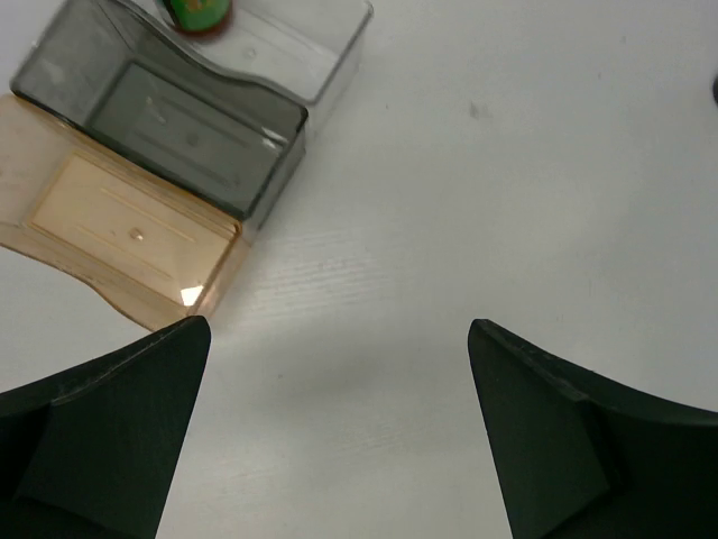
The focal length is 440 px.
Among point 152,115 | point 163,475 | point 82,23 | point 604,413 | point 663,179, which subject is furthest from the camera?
point 663,179

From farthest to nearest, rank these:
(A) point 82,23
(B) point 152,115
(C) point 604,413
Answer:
(B) point 152,115 → (A) point 82,23 → (C) point 604,413

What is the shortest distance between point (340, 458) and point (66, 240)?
0.249 m

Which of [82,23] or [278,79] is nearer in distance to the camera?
[82,23]

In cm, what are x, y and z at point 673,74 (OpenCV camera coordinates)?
(26.2, -16.5, 35.5)

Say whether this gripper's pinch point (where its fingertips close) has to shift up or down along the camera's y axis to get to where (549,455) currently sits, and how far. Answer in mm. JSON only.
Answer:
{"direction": "down", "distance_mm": 20}

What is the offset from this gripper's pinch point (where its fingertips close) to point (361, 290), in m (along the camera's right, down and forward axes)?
(0.011, -0.007, 0.173)

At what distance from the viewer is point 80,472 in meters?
0.081

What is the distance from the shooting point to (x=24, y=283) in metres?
0.306

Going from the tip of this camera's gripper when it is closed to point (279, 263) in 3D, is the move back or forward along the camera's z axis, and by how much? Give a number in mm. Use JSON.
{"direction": "forward", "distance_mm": 171}

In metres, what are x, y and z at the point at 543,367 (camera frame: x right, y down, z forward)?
(0.042, 0.020, 0.098)

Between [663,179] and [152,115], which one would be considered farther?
[663,179]

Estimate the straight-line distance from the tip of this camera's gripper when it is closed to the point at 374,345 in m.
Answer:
0.175

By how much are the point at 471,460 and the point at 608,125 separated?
0.283m

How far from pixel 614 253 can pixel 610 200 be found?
0.137 feet

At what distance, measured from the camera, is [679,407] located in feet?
0.249

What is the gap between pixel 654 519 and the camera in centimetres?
6.2

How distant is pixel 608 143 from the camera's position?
0.346 m

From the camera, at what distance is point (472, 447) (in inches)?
12.57

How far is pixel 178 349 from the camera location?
0.412 feet

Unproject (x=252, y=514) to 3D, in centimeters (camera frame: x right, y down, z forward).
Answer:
(-7.1, 16.7, 30.5)

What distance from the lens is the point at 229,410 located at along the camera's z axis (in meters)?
0.309

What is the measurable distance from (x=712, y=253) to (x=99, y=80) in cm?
48.3

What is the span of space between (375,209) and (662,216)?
230 millimetres

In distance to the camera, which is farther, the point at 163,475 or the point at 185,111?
the point at 185,111

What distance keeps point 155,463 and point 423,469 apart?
0.246 m

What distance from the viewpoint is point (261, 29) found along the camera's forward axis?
33.0 centimetres
